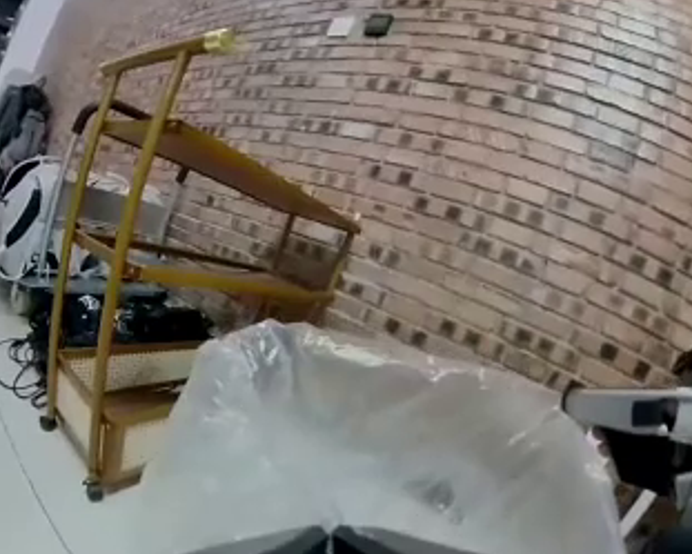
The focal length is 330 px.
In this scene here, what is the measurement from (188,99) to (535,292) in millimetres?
1716

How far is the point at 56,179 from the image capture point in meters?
0.931

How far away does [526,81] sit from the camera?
36.03 inches

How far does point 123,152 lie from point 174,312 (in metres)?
1.290

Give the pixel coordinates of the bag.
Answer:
(386, 443)

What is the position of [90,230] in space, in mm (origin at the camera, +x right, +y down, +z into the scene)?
(-950, -225, 1103)

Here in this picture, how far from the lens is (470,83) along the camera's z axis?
98.2 cm

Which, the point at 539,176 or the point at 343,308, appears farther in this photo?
the point at 343,308

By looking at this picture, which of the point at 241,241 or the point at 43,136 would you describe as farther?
the point at 43,136

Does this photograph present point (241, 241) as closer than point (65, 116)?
Yes

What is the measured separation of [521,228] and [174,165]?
148.1cm

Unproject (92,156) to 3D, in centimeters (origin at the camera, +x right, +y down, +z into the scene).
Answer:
(-45.2, -24.6, 53.5)

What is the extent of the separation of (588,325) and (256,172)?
33.14 inches

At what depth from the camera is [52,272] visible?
38.86 inches

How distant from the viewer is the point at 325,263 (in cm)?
110.5

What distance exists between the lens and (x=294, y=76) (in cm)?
127.4

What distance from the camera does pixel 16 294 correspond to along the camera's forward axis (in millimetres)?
961

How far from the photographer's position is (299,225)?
1168 mm
